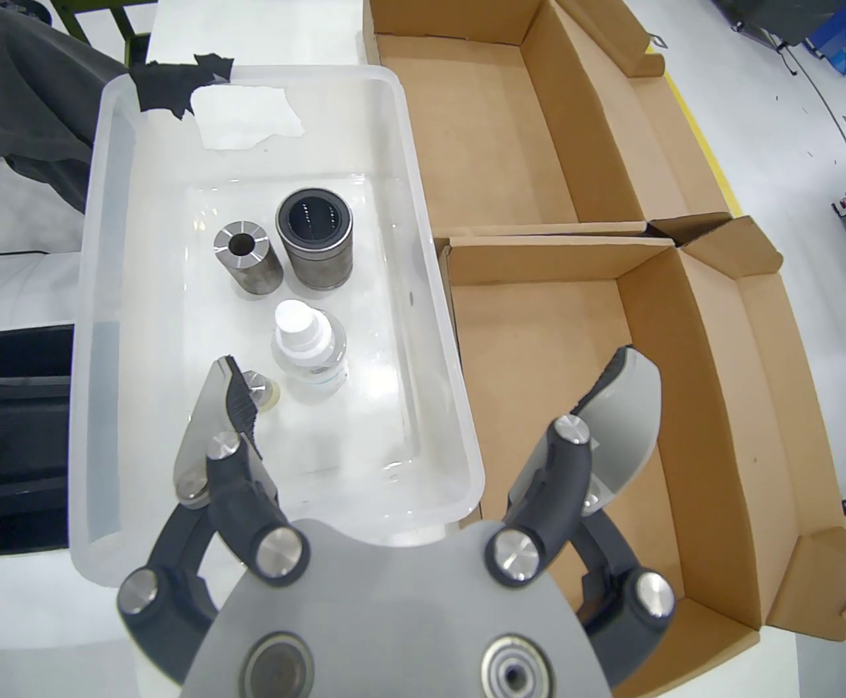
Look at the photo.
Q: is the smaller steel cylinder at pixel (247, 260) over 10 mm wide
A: yes
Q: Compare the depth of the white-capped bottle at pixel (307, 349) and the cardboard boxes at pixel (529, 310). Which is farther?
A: Looks like the cardboard boxes.
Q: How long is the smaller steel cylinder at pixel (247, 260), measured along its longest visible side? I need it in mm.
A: 59 mm or so.
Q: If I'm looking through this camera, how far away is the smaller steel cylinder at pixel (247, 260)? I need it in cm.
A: It's 21.9 cm away.
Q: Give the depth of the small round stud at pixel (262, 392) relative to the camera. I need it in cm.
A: It's roughly 21.2 cm from the lens.
